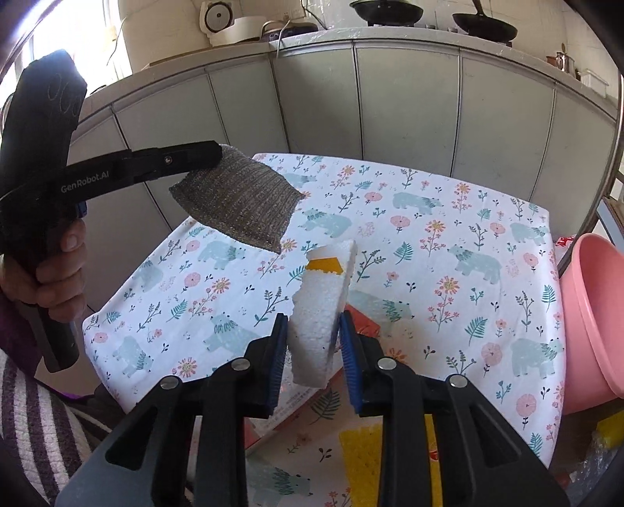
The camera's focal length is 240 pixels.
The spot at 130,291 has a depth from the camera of 0.246 meters.
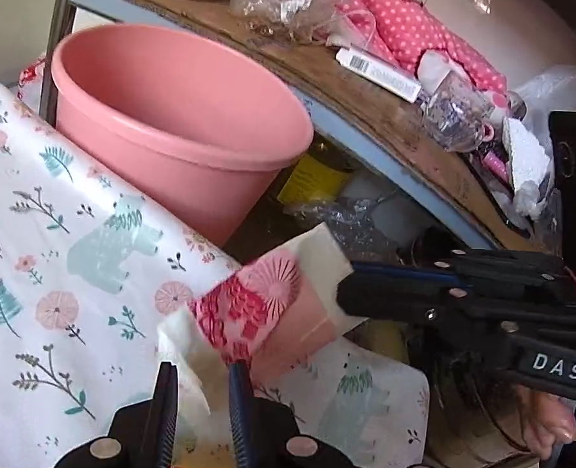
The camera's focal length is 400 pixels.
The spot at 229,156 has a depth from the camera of 0.243 meters.
